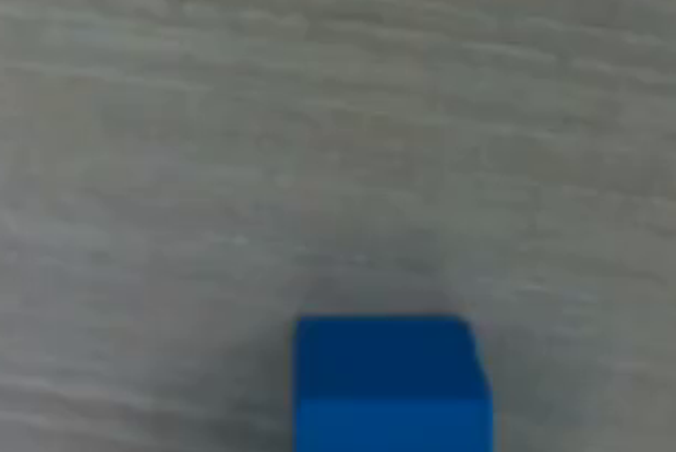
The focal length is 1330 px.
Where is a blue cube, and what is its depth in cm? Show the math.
Position in the image: (393, 396)
Endpoints: (295, 441), (491, 441)
Span in the image = 491 - 295 = 196 px
Real span ≈ 2.5 cm
Distance = focal length · real span / span in the image = 1330 · 2.5 / 196 = 17.0 cm
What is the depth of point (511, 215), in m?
0.190
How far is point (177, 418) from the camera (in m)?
0.196
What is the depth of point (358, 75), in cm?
18.5
